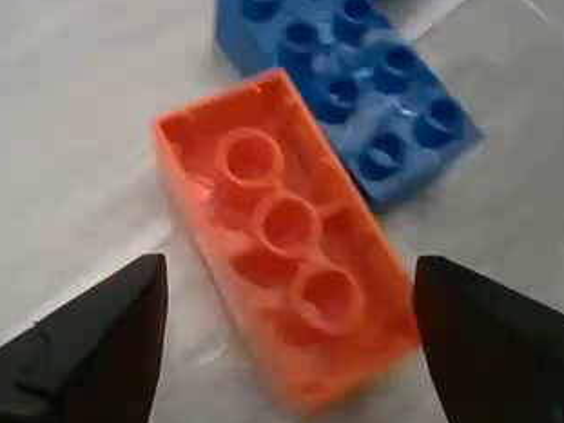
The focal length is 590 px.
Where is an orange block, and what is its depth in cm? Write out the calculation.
Location: (312, 282)
Endpoints: (208, 100), (367, 379)
Apparent span = sqrt((367 - 208)**2 + (379 - 100)**2) = 321 px
Real span ~ 6.3 cm
Distance = focal length * real span / apparent span = 590 * 6.3 / 321 = 11.6 cm
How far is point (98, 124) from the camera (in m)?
0.151
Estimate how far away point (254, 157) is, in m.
0.121
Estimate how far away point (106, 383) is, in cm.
7.4
